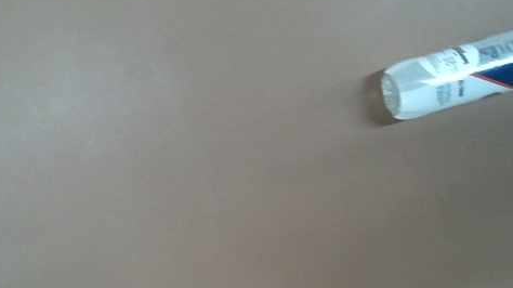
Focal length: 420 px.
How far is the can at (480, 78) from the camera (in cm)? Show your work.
True size: about 6.8 cm
Endpoints: (471, 44), (486, 97)
Size in the image = sqrt((486 - 471)^2 + (97 - 44)^2) = 55 px
Depth = focal length * true size / size in the image = 420 * 6.8 / 55 = 51.9 cm
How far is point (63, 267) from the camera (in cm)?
63.6
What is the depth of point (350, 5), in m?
0.556
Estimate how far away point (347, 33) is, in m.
0.563
